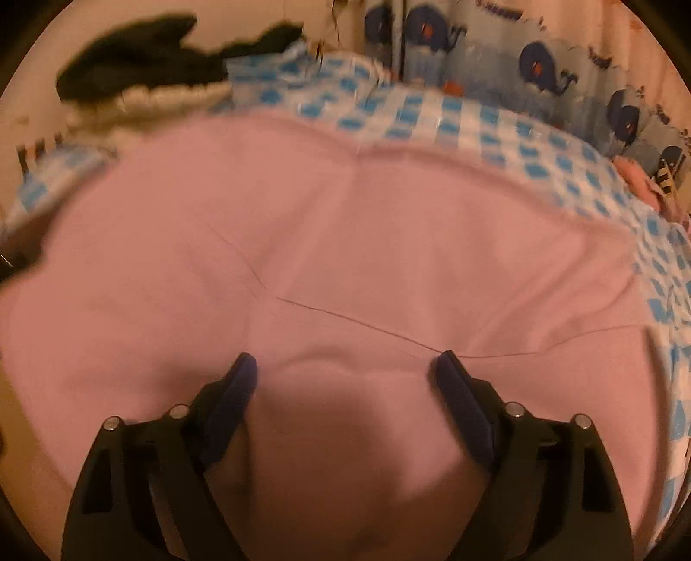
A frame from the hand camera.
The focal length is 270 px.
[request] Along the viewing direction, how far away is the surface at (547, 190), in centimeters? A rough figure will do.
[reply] Close to 39 cm.
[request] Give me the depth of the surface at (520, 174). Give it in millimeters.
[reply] Around 432 mm.
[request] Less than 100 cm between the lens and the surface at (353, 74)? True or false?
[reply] true
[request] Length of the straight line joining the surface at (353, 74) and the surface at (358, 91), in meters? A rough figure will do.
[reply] They're about 0.06 m apart.
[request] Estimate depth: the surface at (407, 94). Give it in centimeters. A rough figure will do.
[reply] It's about 63 cm away.
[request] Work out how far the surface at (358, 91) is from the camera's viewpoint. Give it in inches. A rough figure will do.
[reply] Somewhere near 25 in.
